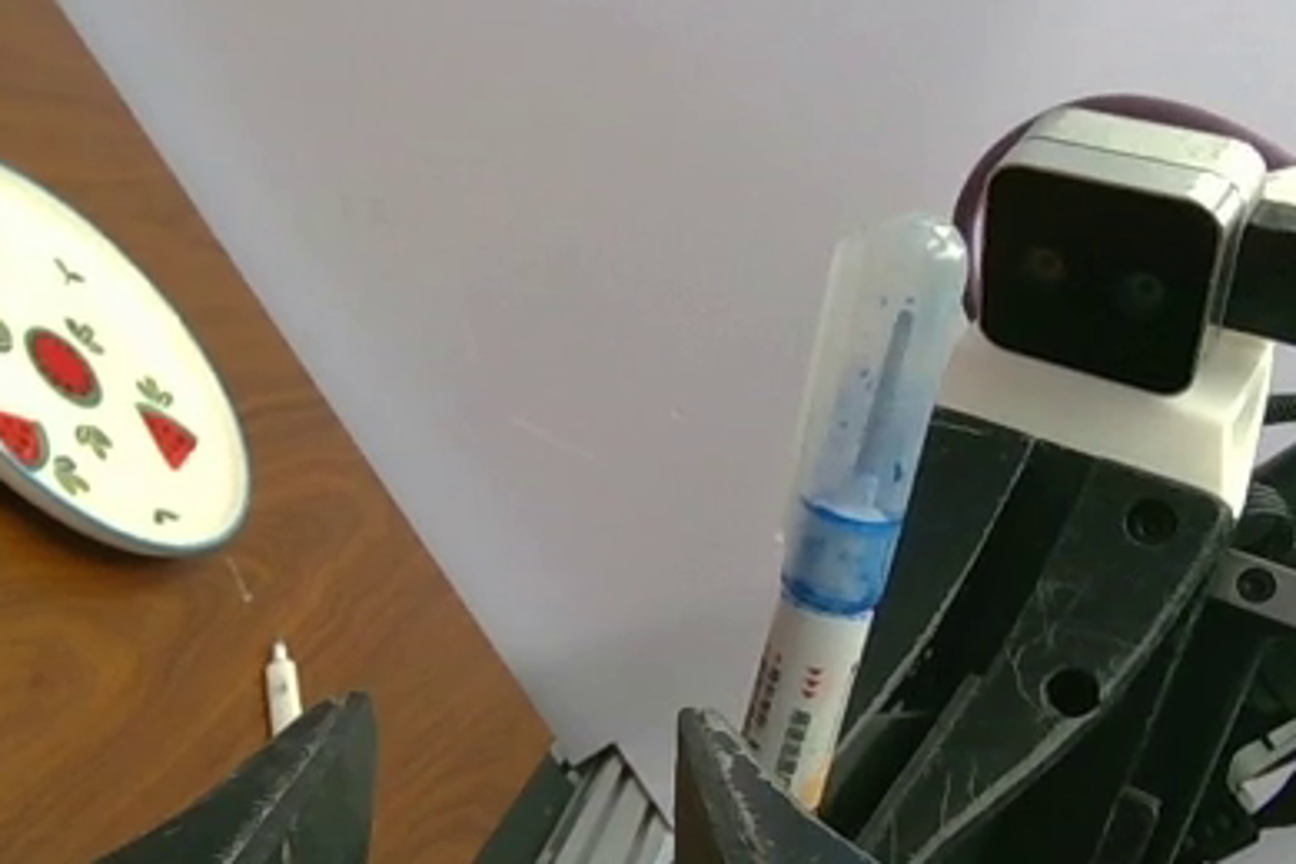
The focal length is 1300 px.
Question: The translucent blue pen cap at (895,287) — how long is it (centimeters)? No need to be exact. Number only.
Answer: 4

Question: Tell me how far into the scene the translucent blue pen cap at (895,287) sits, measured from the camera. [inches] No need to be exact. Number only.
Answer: 6

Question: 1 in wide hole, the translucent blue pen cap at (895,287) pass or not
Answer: yes

